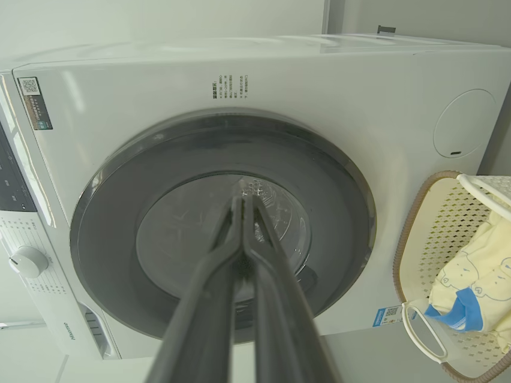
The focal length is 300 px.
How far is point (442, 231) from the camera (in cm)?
50.6
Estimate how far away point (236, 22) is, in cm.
88.6
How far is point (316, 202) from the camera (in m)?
0.439
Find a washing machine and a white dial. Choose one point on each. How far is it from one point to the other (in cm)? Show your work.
Washing machine: pixel (113, 136), depth ≈ 37.8 cm
White dial: pixel (27, 262), depth ≈ 44.0 cm
Offset in the image plane ≈ 24.3 cm
Depth offset = 44.0 - 37.8 = 6.2 cm
Total distance = sqrt(offset in the image plane^2 + depth offset^2) = sqrt(24.3^2 + 6.2^2) = 25.1 cm
